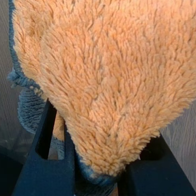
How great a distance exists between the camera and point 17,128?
534mm

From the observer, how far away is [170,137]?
559 mm

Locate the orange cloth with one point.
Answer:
(124,38)

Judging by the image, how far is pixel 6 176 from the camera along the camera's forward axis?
443mm

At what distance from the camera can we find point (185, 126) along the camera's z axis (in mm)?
548

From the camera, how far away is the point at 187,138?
0.563 metres

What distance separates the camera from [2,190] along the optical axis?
0.402 m
